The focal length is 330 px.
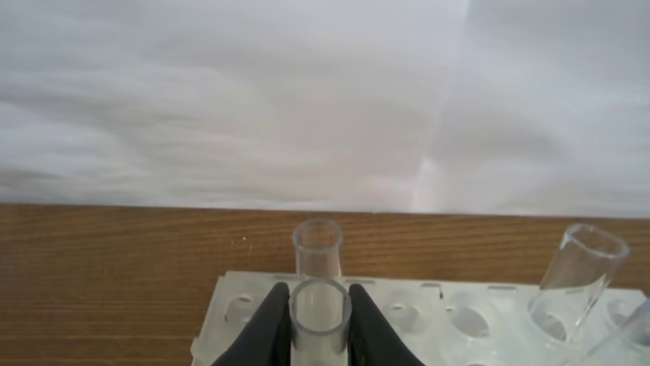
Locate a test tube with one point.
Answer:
[320,304]

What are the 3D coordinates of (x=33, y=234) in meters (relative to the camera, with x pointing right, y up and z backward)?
(-0.252, -0.045, -0.289)

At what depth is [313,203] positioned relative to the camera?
31.4 centimetres

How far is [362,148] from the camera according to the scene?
0.277 meters

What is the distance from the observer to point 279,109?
0.258 meters

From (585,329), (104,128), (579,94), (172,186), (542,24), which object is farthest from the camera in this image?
(172,186)

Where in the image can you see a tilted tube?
(579, 280)

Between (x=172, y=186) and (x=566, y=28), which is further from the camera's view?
(x=172, y=186)

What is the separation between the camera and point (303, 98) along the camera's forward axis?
252 millimetres

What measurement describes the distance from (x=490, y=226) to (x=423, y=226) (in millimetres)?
63

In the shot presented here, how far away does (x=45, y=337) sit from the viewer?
0.216 m

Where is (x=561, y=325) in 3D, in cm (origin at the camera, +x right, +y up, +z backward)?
(9.5, -5.5, -12.7)

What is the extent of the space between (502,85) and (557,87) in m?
0.041

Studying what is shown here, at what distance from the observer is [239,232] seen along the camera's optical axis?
0.294 m

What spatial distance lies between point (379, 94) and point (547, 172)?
0.171 metres

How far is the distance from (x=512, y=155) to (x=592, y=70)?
78 millimetres

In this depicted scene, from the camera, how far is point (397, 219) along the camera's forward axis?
31.0 cm

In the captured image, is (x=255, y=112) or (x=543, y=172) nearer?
(x=255, y=112)

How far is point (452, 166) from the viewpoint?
0.286 m
